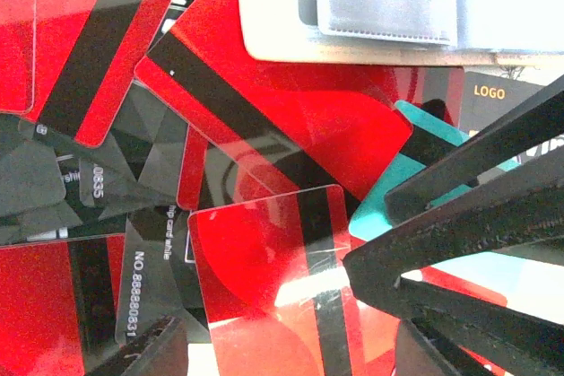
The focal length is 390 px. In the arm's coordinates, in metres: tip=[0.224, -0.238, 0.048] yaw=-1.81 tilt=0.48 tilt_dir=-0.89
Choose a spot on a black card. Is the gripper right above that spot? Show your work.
Black card: pixel (156, 273)
Going straight down, the gripper lands at: (259, 292)
Offset right in the picture ≈ -0.033 m
Offset up in the picture ≈ 0.009 m
Picture right, in the arm's axes = (cos(yaw), sin(yaw)) = (cos(-1.81), sin(-1.81)) = (-0.237, -0.972)
Picture up, in the arm's axes = (-sin(yaw), cos(yaw)) = (0.972, -0.237)
Move = offset right × picture right + offset up × picture up = -0.033 × (-0.237, -0.972) + 0.009 × (0.972, -0.237) = (0.017, 0.030) m
Goal = tip + move = (0.224, -0.238) + (0.017, 0.030) = (0.241, -0.208) m
Length of the move = √(0.017² + 0.030²) = 0.034 m
Lined up (within 0.02 m)? 0.034 ≥ 0.02, so no
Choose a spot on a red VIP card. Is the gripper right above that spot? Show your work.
Red VIP card: pixel (100, 19)
Going straight down, the gripper lands at: (259, 292)
Offset right in the picture ≈ -0.046 m
Offset up in the picture ≈ 0.088 m
Picture right, in the arm's axes = (cos(yaw), sin(yaw)) = (cos(-1.81), sin(-1.81)) = (-0.237, -0.972)
Picture up, in the arm's axes = (-sin(yaw), cos(yaw)) = (0.972, -0.237)
Move = offset right × picture right + offset up × picture up = -0.046 × (-0.237, -0.972) + 0.088 × (0.972, -0.237) = (0.096, 0.024) m
Goal = tip + move = (0.224, -0.238) + (0.096, 0.024) = (0.320, -0.214) m
Length of the move = √(0.096² + 0.024²) = 0.099 m
Lined up (within 0.02 m)? 0.099 ≥ 0.02, so no
